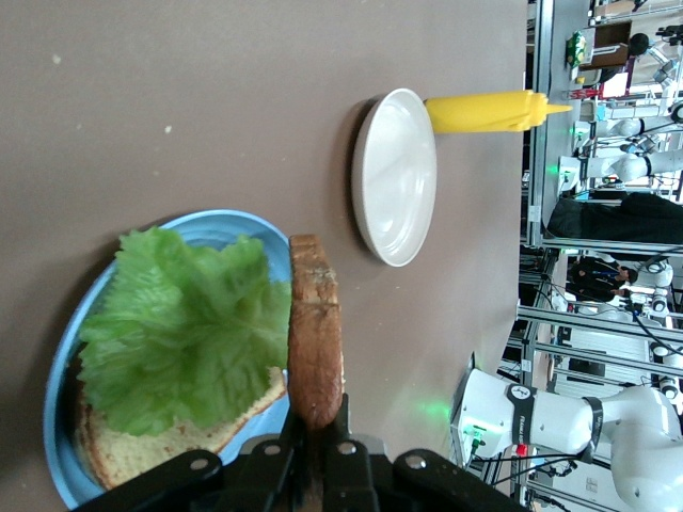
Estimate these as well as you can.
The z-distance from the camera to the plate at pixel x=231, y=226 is 28 centimeters.
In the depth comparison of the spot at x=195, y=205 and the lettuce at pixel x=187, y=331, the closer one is the lettuce at pixel x=187, y=331.
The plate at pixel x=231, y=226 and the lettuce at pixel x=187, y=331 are 8 centimeters apart.
